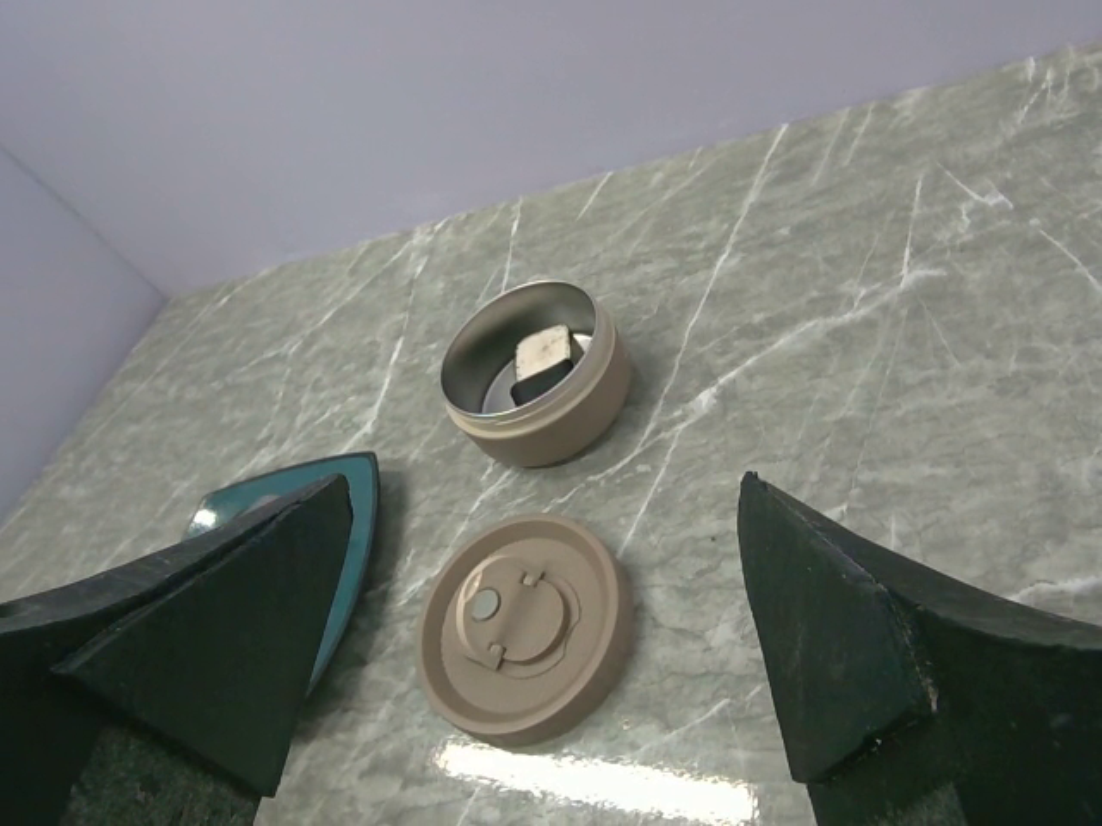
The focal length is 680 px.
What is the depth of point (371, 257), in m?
0.698
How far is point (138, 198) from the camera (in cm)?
77.4
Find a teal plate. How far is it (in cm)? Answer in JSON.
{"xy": [228, 503], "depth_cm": 50.5}
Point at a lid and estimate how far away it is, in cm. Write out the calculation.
Position in the image: (526, 620)
Endpoints: (441, 715), (606, 550)
Apparent size = √((606 − 441)² + (715 − 550)²) = 233 px
Actual size ≈ 11.1 cm
Depth = focal length × actual size ÷ apparent size = 680 × 11.1 ÷ 233 = 32.4 cm
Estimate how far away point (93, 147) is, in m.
0.731
